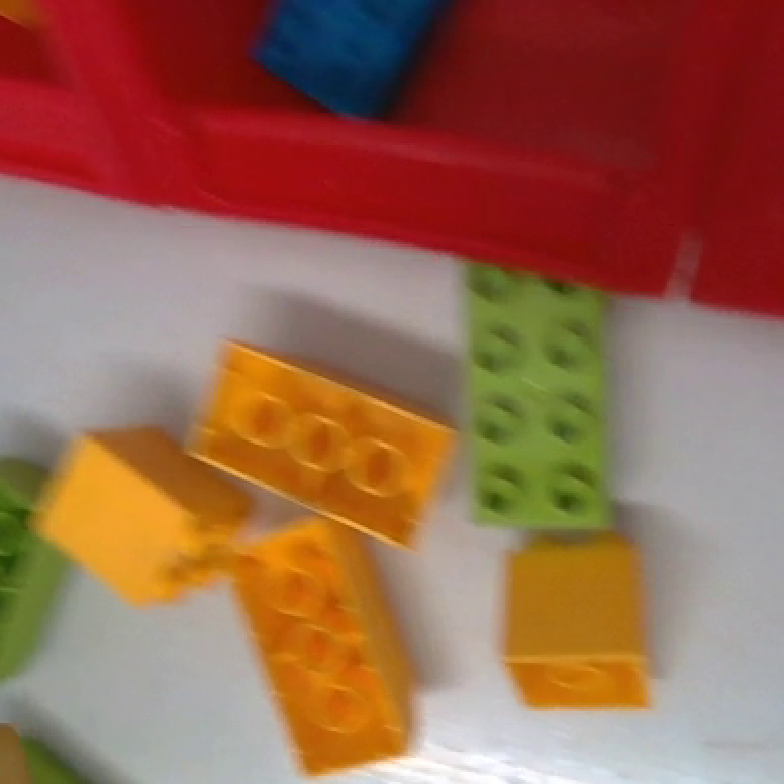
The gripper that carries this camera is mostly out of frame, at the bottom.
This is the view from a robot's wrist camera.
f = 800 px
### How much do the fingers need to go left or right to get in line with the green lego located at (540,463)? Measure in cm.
right: 2.9 cm

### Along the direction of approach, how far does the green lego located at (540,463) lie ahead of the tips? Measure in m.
0.096 m

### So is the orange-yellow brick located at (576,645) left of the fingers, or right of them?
right

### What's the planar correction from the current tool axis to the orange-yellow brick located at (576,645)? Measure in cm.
right: 3.6 cm / down: 3.7 cm

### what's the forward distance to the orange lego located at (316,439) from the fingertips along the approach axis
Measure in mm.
111 mm

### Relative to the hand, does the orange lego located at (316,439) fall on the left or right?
left

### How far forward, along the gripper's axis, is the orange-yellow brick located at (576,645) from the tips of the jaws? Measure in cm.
7.1 cm

